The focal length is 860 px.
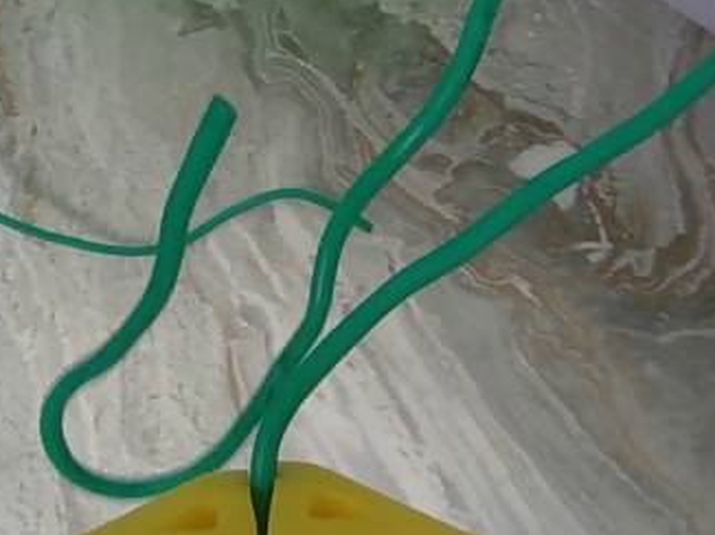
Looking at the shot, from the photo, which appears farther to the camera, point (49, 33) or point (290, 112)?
point (49, 33)

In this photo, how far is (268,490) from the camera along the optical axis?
8.6 cm

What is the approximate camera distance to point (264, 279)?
0.260 metres

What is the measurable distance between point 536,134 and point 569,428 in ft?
0.283

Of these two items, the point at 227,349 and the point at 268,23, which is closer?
the point at 227,349

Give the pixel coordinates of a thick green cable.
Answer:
(512,82)

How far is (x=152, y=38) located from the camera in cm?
29.5

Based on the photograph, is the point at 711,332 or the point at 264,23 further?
the point at 264,23

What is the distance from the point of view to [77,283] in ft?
0.881

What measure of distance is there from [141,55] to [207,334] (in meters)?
0.106

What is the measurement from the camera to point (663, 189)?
0.253m

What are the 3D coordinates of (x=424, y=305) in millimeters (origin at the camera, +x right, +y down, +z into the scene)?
(18, 10, 251)

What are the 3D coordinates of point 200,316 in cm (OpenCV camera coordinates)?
(-4.8, 1.5, 26.0)

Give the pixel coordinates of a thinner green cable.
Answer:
(18, 222)

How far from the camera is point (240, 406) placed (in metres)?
0.249

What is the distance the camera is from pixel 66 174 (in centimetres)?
28.2

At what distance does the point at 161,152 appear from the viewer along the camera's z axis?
280 millimetres

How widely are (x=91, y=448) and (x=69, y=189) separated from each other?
87mm

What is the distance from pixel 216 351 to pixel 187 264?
0.030 meters
